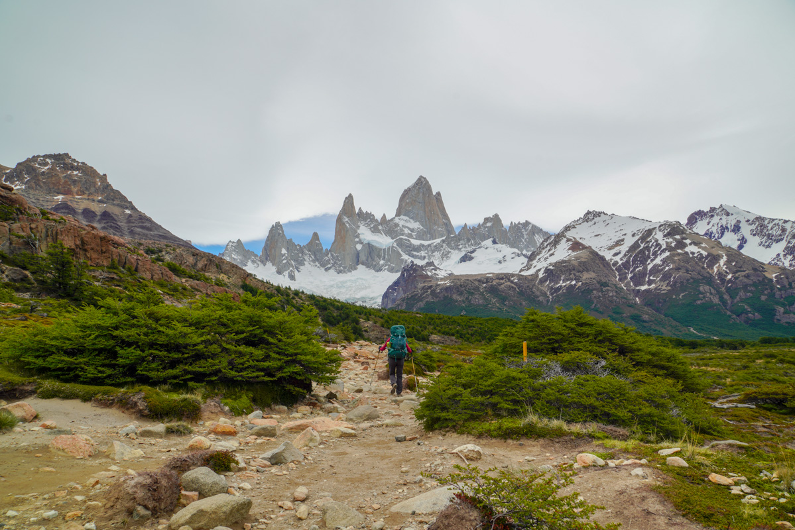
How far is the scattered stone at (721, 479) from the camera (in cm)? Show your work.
Edges: (708, 476), (734, 483)
Actual size: about 37.3 cm
Apparent size = sqrt((734 - 708)^2 + (483 - 476)^2) = 27 px
Focal length: about 360 px
Depth = focal length * actual size / apparent size = 360 * 37.3 / 27 = 497.3 cm
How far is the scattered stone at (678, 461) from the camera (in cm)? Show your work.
Edges: (666, 462), (688, 464)
Actual size: about 34.3 cm
Apparent size = sqrt((688 - 666)^2 + (464 - 462)^2) = 22 px
Depth = focal length * actual size / apparent size = 360 * 34.3 / 22 = 561.3 cm
